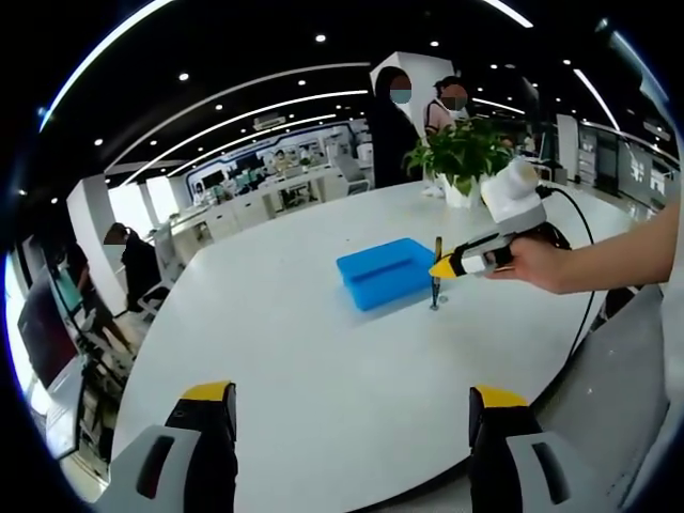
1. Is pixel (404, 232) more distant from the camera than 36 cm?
Yep.
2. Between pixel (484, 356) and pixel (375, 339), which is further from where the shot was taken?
Pixel (375, 339) is the farther one.
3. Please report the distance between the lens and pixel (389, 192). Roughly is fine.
Around 106 cm.
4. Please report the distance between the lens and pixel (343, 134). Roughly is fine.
Roughly 466 cm.
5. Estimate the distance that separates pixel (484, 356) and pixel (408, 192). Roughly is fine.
Best guess: 91 cm.
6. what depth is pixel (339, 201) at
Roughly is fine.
Estimated at 109 cm.
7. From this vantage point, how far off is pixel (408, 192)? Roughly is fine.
Roughly 100 cm from the viewpoint.
